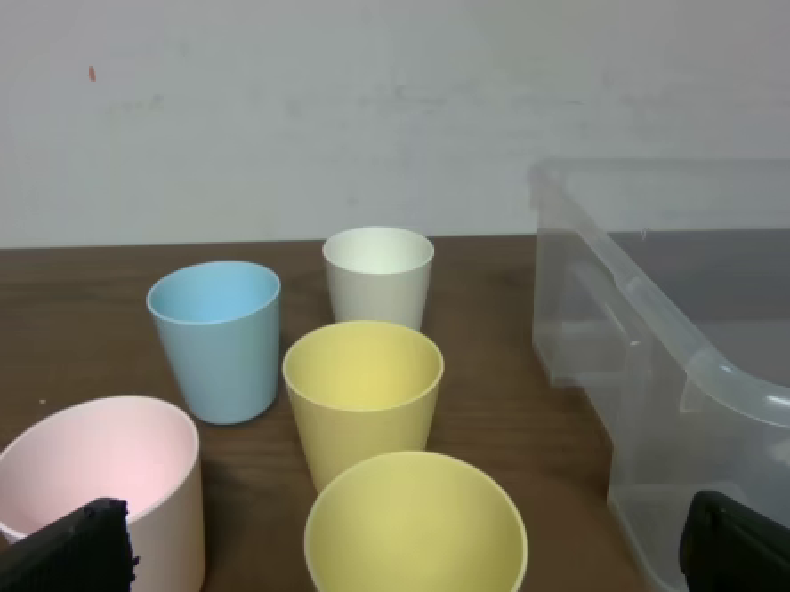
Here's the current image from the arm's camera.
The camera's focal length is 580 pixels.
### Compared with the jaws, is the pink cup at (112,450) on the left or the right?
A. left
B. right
A

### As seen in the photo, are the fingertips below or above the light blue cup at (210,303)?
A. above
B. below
B

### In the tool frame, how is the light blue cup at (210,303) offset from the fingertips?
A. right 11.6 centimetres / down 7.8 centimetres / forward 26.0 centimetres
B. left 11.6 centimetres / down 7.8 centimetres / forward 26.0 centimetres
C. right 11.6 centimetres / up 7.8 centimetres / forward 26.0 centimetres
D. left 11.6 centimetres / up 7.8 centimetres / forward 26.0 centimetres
B

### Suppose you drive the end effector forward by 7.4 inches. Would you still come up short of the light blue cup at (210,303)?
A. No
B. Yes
B

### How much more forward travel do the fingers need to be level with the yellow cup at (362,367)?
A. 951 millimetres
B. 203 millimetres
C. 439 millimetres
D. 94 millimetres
B

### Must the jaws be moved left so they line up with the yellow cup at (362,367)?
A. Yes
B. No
A

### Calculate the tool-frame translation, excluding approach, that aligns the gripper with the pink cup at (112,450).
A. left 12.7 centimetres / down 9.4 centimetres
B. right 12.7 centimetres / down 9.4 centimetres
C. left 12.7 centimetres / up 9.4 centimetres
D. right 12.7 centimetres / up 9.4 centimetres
A

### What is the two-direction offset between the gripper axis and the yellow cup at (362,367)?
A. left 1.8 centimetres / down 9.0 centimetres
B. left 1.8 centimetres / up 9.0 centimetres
A

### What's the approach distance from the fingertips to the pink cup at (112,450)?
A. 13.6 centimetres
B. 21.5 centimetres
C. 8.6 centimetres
A

